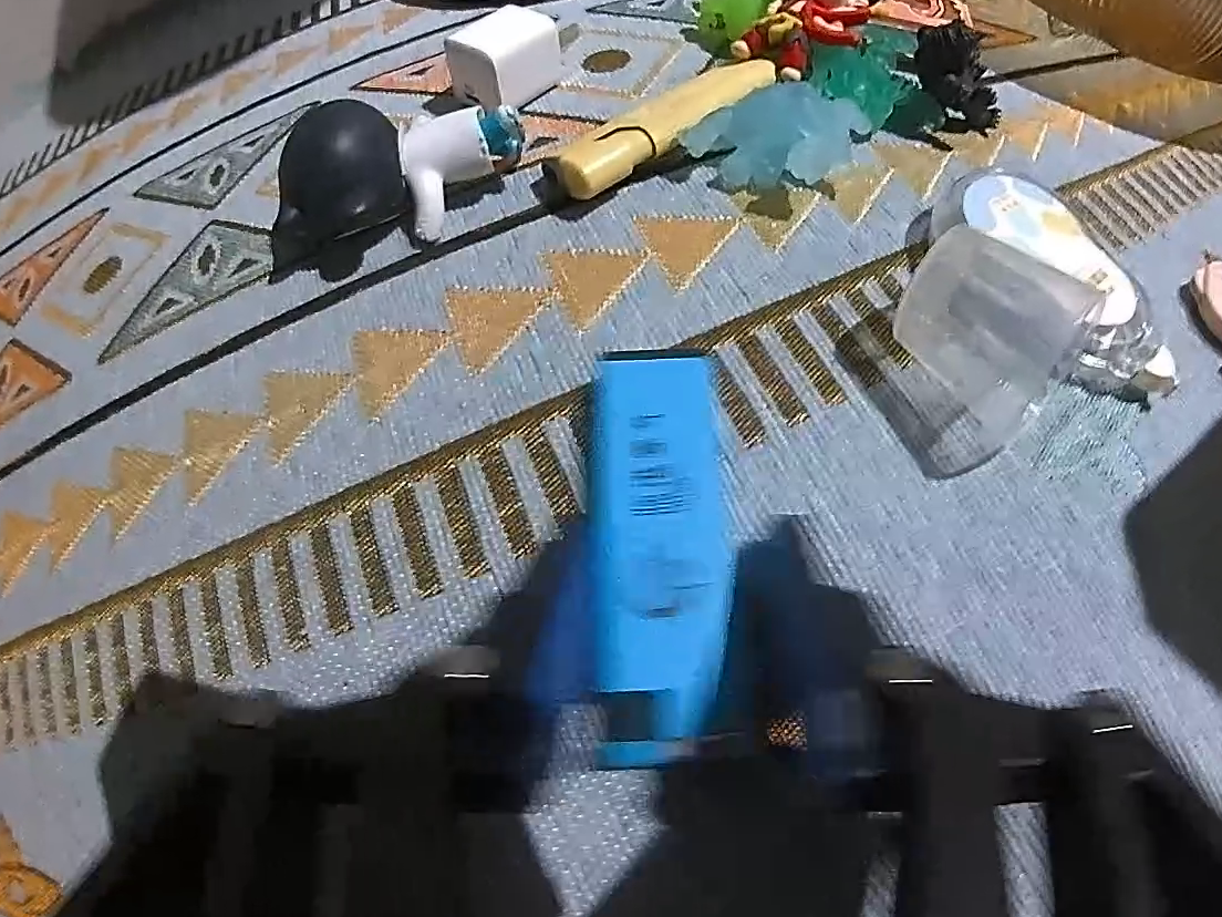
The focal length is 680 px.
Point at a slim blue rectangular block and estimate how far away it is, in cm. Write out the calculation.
Position in the image: (661, 552)
Edge pixels: (589, 562), (732, 554)
Apparent size = sqrt((732 - 589)**2 + (562 - 554)**2) = 143 px
Real size ~ 2.4 cm
Distance = focal length * real size / apparent size = 680 * 2.4 / 143 = 11.4 cm
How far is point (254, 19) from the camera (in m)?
0.271
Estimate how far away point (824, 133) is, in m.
0.175
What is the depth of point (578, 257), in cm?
17.1
